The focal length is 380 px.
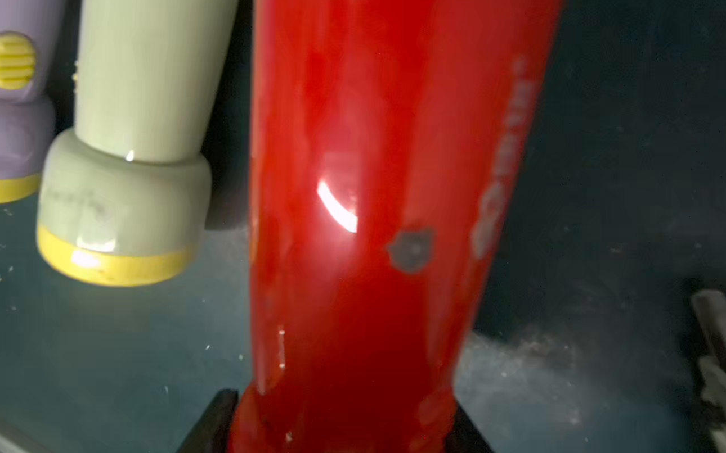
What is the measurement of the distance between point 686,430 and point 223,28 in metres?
0.164

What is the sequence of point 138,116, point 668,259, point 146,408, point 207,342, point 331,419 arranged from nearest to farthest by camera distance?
point 331,419 → point 138,116 → point 668,259 → point 207,342 → point 146,408

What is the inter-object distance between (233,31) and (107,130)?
49mm

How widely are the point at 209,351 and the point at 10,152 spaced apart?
0.097 meters

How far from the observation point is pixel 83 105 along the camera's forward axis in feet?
0.291

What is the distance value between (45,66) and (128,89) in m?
0.061

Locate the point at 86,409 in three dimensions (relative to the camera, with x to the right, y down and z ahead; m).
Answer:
(-0.139, 0.085, 0.184)

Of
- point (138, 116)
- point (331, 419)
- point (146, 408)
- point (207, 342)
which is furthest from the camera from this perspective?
point (146, 408)

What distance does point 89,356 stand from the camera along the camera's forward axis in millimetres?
172

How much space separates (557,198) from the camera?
0.357 ft

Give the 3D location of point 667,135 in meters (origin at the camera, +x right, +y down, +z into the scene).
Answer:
(0.074, -0.021, 0.099)

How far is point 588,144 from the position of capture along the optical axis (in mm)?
103

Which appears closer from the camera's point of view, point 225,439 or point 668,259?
point 225,439

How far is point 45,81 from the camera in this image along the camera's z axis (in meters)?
0.117

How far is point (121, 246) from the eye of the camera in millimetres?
94

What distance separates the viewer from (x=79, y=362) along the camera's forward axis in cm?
17.6

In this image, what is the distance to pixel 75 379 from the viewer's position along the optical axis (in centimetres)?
18.0

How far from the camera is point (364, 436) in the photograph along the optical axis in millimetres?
64

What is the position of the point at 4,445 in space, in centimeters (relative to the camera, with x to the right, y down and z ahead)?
(-20.7, 11.7, 20.9)

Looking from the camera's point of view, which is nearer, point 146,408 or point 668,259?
point 668,259

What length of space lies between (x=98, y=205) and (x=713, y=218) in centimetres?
15.3

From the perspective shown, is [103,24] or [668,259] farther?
[668,259]

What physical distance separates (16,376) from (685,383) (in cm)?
28.5
